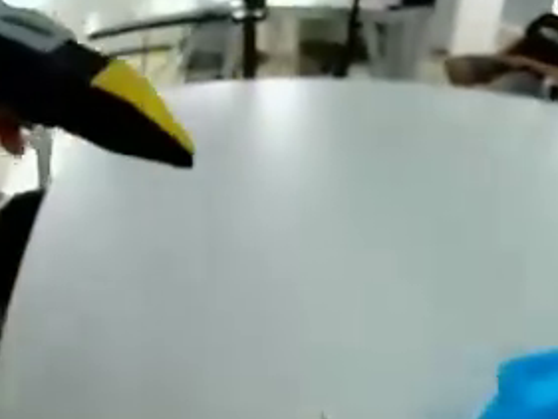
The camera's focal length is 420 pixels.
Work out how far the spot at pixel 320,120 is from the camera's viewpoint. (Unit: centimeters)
About 54.9 cm.
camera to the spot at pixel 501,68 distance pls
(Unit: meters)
1.985 m, roughly.
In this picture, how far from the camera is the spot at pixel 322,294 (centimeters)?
I'd estimate 28.5 cm.
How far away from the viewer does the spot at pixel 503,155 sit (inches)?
The depth is 19.9 in.
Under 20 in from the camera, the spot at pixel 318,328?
Yep
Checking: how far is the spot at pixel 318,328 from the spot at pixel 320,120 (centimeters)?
About 35.0 cm, straight-line.
